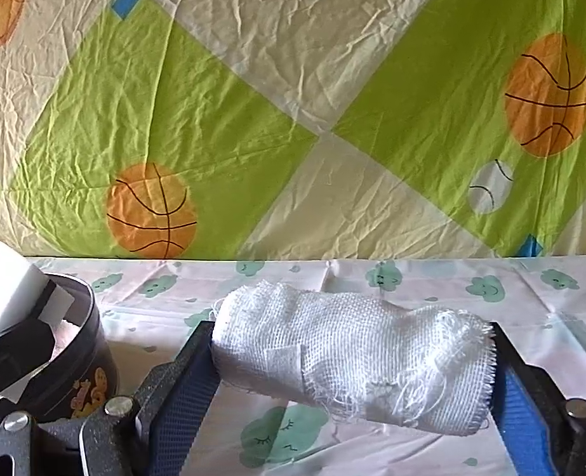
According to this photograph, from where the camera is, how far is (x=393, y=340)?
95mm

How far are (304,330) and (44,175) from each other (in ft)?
1.958

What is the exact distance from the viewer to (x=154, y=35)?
1.422 ft

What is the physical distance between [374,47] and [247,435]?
1.328ft

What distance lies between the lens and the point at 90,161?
503 mm

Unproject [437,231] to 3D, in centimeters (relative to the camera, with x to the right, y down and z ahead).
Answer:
(18.5, -0.7, 47.9)

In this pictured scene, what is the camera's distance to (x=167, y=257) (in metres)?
0.556

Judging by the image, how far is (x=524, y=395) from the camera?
0.071m

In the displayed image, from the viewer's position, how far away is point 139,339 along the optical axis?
358 millimetres

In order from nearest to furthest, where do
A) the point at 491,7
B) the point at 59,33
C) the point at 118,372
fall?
the point at 118,372, the point at 491,7, the point at 59,33

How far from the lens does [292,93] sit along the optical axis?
1.431ft

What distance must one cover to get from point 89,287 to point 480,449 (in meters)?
0.324

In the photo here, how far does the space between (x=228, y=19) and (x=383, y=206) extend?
306 millimetres

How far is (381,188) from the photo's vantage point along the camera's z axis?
48.0 centimetres

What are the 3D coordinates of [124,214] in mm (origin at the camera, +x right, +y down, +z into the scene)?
(-243, -32, 525)

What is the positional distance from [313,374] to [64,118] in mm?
564

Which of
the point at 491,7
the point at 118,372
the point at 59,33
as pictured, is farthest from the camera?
the point at 59,33

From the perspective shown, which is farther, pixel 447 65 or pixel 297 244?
pixel 297 244

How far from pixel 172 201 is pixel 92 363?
29.9 cm

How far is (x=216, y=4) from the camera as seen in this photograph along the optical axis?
0.411 m

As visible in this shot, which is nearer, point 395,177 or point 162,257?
point 395,177

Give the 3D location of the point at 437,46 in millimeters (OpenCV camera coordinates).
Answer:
(164, -226, 395)

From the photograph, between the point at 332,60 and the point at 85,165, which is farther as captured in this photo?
the point at 85,165
